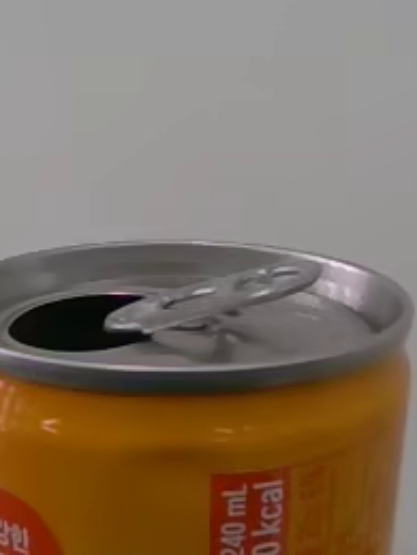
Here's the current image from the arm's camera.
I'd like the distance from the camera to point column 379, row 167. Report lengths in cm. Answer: ~26.1 cm
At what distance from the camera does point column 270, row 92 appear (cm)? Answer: ~26.8 cm
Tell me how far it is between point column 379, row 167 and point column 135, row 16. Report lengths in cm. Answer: ~9.4 cm
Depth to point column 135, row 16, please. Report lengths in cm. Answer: ~27.9 cm
